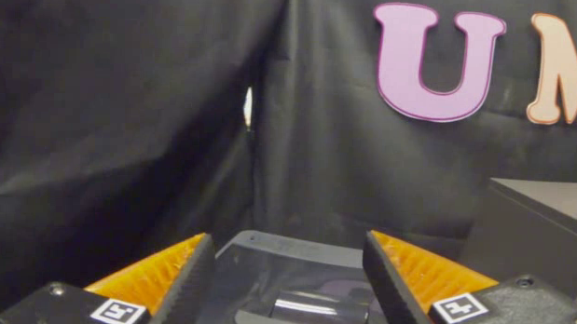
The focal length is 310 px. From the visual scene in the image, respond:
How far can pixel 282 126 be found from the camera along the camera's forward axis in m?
0.600

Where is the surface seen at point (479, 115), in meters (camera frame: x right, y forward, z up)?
(0.385, 0.524, 0.091)

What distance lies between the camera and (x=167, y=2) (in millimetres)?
297

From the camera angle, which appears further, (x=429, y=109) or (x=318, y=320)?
(x=429, y=109)

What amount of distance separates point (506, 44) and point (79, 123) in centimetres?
73.7

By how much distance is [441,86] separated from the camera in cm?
53.5

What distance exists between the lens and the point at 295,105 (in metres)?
0.595

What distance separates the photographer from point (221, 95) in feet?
1.531

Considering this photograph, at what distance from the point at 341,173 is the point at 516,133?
39.1 cm

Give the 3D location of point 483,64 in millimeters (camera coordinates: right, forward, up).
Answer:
(396, 497, 209)

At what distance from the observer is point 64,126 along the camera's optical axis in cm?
23.6

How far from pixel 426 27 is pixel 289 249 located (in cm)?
55.0

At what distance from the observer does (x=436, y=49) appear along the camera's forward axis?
1.707 feet

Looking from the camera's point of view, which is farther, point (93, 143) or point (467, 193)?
point (467, 193)

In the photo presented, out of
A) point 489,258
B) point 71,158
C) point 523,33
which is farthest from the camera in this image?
point 523,33

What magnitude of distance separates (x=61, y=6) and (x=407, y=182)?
643mm

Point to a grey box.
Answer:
(569, 231)

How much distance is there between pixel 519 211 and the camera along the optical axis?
0.312 m
